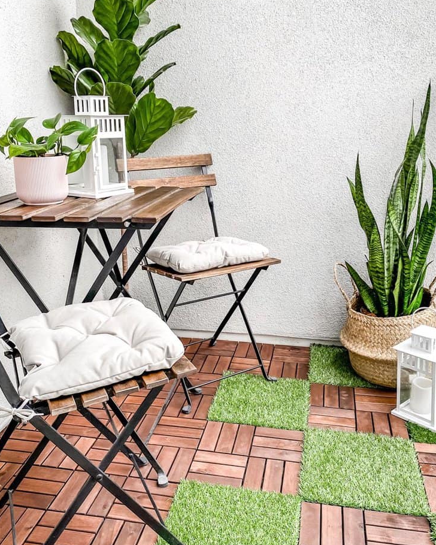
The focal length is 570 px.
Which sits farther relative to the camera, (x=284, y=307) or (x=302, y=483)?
(x=284, y=307)

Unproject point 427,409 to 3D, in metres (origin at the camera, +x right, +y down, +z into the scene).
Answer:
(0.83, 0.55, 2.29)

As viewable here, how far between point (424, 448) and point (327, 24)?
201 cm

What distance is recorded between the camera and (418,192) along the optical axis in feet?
9.37

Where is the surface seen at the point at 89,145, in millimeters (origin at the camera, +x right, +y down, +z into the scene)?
(-468, -464, 2084)

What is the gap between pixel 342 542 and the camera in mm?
1766

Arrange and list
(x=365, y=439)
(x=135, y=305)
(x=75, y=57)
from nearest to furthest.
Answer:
(x=135, y=305), (x=365, y=439), (x=75, y=57)

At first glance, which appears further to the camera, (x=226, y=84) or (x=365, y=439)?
(x=226, y=84)

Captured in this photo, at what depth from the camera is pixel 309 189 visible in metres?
3.02

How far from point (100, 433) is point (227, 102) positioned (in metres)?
1.78

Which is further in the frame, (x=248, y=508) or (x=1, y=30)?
(x=1, y=30)

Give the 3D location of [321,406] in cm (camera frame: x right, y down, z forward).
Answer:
(46, 60, 256)

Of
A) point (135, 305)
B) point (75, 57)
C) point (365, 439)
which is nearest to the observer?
point (135, 305)

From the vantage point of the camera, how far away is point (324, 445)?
225 centimetres

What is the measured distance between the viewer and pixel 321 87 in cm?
289

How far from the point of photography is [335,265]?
3.06m

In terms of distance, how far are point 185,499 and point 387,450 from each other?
2.64 ft

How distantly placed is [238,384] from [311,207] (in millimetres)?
1010

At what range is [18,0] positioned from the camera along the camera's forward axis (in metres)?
2.47

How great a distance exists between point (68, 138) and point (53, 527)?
4.92 ft

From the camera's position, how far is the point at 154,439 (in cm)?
234

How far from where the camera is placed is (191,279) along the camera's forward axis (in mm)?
2404

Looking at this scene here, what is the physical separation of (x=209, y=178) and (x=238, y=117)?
1.24ft
